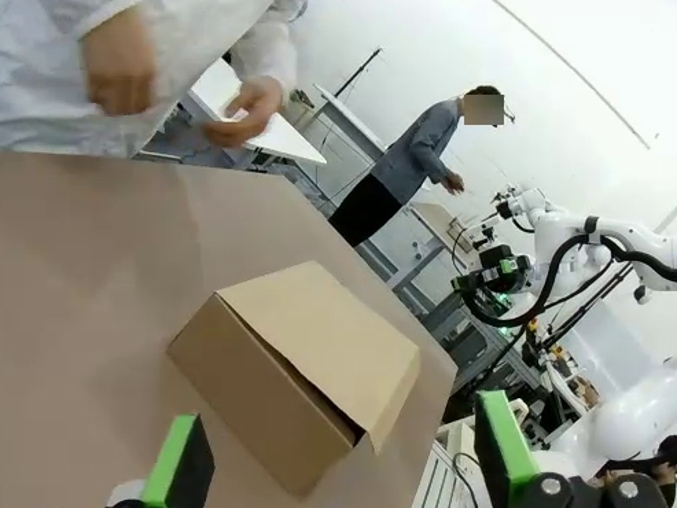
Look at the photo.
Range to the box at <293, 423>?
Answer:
411 mm.
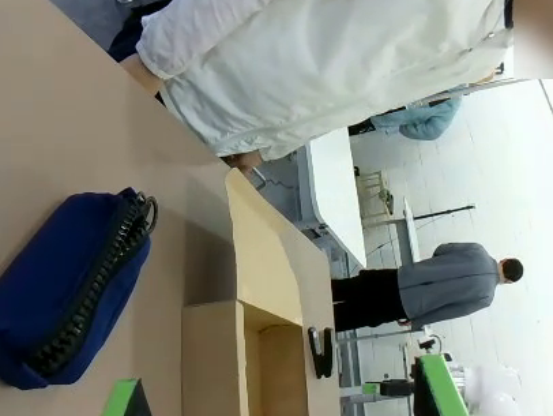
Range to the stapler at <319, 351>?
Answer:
1095 mm.
